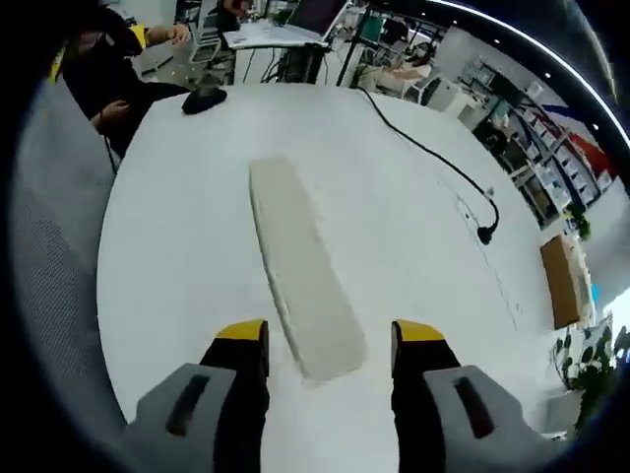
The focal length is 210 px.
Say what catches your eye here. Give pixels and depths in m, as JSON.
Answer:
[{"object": "white table", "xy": [394, 245], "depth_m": 0.251}]

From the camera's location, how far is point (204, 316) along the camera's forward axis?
155mm

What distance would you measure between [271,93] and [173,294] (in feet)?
1.47

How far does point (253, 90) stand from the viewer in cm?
38.8

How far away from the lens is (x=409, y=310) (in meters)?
0.21

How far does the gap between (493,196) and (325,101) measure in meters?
0.51

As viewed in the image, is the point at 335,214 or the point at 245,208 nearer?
the point at 245,208

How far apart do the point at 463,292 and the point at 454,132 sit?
64.3cm

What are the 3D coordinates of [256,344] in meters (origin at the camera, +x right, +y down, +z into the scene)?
(-0.031, 0.051, 0.078)

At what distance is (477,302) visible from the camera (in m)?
0.24

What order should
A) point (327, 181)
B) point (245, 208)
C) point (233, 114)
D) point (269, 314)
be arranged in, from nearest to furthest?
point (269, 314)
point (245, 208)
point (327, 181)
point (233, 114)

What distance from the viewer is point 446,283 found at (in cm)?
24.2

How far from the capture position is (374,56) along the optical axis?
1.78m

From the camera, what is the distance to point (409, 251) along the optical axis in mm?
252

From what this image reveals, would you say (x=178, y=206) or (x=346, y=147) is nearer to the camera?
(x=178, y=206)

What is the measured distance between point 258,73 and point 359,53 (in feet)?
3.23

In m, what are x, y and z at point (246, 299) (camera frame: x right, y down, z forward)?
(-0.074, 0.064, 0.175)

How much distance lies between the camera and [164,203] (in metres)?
0.20
